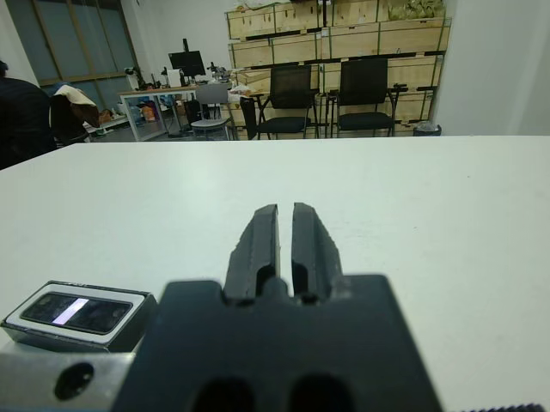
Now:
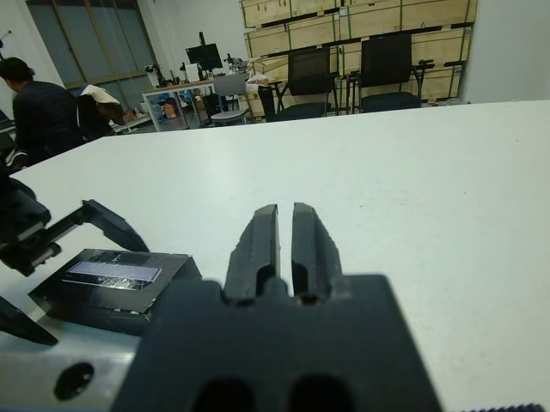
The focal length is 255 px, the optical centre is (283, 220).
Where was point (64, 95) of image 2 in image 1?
[37, 94]
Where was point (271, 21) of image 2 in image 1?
[255, 34]
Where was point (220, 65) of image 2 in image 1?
[203, 72]
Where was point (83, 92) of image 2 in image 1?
[57, 92]
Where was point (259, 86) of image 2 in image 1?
[242, 97]
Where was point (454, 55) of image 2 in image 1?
[426, 80]
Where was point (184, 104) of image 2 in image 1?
[164, 108]
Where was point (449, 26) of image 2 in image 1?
[423, 53]
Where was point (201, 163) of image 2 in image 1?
[175, 181]
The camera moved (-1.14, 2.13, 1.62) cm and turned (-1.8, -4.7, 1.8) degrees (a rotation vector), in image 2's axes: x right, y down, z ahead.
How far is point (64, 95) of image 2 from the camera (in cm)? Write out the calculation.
Same point in image 1: (37, 94)
Lens distortion: too large to triangulate
Depth by eye ≈ 178.9 cm
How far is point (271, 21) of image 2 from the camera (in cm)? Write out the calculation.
Same point in image 1: (255, 34)
Lens distortion: small
Corrected for the turn = (255, 34) rotated by (1.8, 4.7, -1.8) degrees = (270, 23)
Shift in y = 23 - 21 = 2 px, too small to triangulate
Depth by eye ≈ 258.2 cm
